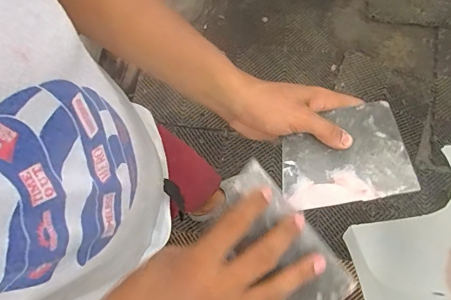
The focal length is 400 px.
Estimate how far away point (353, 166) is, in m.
0.411
